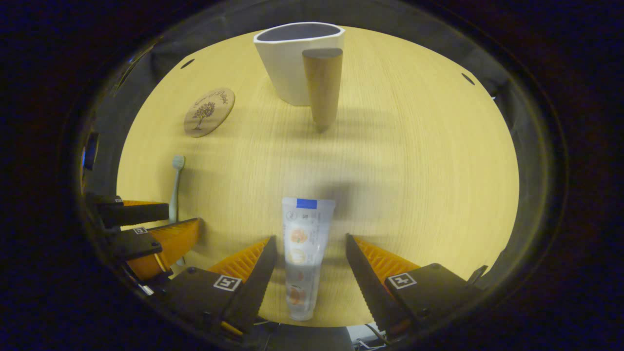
Please determine how far apart the surface at 224,81 and the surface at 319,81 are. Answer in a sentence.
The 3D distance between the surface at 224,81 and the surface at 319,81 comes to 0.205 m.

The surface at 403,183 to the surface at 251,68, how far? Answer in a sentence.
Measured point to point, the surface at 403,183 and the surface at 251,68 are 0.280 m apart.

Looking at this photo, what's the depth of the surface at 251,68? Answer in a sentence.
The distance between the lens and the surface at 251,68 is 0.170 m.

Estimate the true distance between the surface at 238,106 and the surface at 193,129. Answer in a sentence.
The Euclidean distance from the surface at 238,106 to the surface at 193,129 measures 0.076 m.

